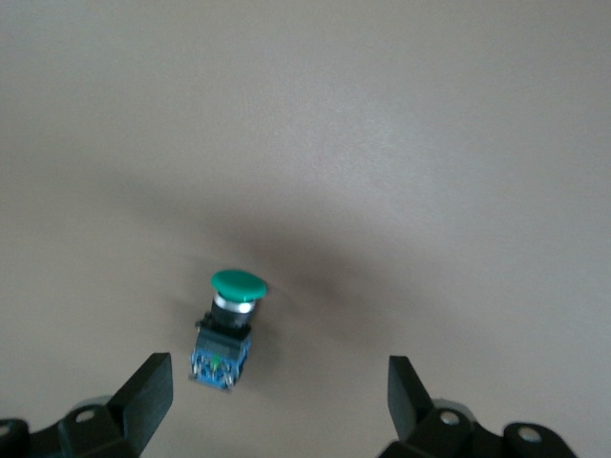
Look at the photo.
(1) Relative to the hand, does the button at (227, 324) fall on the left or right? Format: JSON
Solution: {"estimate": "left"}
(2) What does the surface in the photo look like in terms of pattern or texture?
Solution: It is a plain, pale grey-beige surface with no obvious pattern.
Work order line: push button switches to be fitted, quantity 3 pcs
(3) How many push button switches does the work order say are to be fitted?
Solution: The work order says 3 pcs are to be fitted.
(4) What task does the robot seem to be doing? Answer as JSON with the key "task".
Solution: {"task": "reaching toward a green push button, possibly to pick it up"}
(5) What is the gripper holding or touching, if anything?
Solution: Nothing that can be seen
